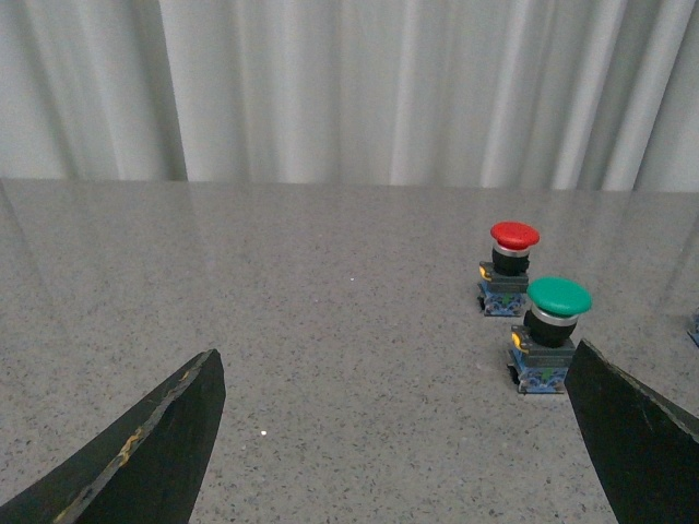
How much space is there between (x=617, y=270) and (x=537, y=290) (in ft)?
0.787

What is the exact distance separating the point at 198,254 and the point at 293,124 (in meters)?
0.266

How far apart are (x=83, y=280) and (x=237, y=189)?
0.287m

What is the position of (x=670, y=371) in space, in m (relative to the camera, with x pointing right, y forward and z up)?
(0.237, 0.319, -0.076)

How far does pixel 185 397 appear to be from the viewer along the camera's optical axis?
7.9cm

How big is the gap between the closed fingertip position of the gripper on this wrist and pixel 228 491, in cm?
17.7

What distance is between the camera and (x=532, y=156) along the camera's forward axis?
2.199ft

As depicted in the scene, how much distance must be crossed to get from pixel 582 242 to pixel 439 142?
0.843ft

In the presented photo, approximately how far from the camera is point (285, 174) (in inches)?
26.50

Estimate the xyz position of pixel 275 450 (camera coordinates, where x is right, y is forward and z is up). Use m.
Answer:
(-0.043, 0.253, -0.106)

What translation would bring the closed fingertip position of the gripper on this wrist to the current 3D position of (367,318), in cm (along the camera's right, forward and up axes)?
(0.7, 26.9, -2.1)

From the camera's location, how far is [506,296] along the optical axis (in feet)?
1.199

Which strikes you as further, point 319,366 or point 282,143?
point 282,143

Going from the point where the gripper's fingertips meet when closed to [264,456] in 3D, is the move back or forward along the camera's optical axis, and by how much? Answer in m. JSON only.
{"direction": "forward", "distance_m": 0.147}

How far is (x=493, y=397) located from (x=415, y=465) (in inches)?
3.12

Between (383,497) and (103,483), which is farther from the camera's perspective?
(383,497)

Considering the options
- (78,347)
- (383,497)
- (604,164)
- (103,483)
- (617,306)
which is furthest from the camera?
(604,164)

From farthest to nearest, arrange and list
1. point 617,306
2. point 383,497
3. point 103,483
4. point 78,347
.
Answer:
1. point 617,306
2. point 78,347
3. point 383,497
4. point 103,483

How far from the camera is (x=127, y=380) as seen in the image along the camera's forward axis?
301mm

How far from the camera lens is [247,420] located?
0.891 feet

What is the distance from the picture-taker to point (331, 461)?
247 mm

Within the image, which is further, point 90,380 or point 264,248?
point 264,248

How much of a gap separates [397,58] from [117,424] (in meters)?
0.613

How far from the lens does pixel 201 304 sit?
1.264 feet

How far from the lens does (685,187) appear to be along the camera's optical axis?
66.6cm

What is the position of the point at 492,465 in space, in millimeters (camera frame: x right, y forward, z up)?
(81, 246, -112)

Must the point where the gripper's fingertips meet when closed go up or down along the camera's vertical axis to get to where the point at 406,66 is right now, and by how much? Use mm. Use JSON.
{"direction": "up", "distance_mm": 296}
